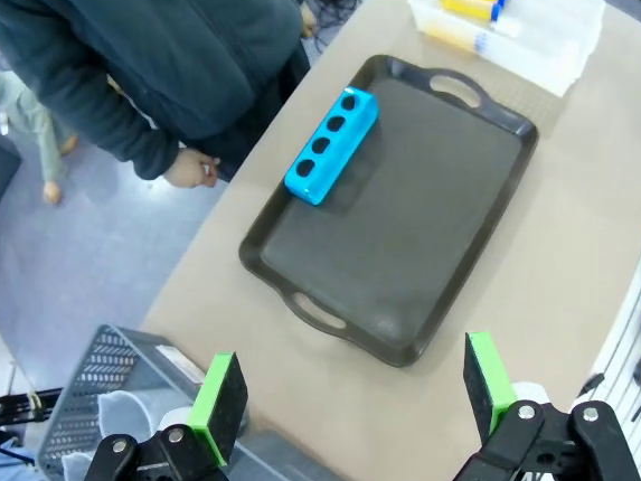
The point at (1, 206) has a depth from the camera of 2093 millimeters.
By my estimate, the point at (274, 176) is 610 millimeters from the camera.
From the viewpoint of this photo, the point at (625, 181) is 482 millimeters away.
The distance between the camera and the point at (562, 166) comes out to 513 millimeters.
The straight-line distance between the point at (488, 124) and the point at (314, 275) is 337 millimeters.
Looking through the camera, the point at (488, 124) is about 551 millimeters away.
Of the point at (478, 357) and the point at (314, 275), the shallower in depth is the point at (478, 357).
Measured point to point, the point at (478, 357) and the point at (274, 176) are 527 millimeters apart.
